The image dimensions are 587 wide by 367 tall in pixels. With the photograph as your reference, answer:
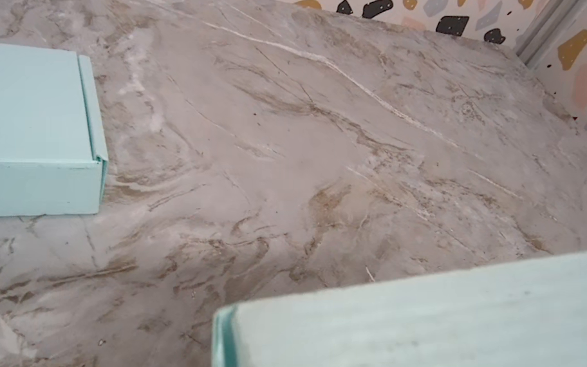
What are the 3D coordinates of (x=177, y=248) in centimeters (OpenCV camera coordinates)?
(-8.0, 4.3, 28.7)

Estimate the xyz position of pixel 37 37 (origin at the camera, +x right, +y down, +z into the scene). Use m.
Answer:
(-0.221, -0.114, 0.379)

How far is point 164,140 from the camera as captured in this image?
35.5 cm

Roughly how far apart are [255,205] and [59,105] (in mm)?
151

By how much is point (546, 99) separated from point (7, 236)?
0.745 m

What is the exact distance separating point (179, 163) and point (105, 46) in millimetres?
145

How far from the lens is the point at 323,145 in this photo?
17.17 inches

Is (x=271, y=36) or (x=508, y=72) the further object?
(x=508, y=72)

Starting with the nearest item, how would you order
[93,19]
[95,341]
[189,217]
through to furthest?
[95,341], [189,217], [93,19]

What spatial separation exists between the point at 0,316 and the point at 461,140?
19.48 inches

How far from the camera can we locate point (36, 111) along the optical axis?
264mm

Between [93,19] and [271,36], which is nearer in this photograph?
[93,19]

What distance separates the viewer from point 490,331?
3.22 inches

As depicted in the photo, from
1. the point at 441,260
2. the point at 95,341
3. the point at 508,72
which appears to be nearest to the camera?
the point at 95,341

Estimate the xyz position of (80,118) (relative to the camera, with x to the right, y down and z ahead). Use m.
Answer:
(-0.136, -0.037, 0.275)

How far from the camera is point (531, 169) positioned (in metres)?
0.563

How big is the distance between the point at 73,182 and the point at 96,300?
2.74 inches

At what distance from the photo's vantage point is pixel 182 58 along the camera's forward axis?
44.0 centimetres

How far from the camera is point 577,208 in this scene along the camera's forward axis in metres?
0.544

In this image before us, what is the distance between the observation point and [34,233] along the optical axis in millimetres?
253

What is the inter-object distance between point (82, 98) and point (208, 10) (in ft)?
0.886

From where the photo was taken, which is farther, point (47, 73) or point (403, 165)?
point (403, 165)

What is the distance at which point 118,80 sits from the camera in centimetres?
38.4
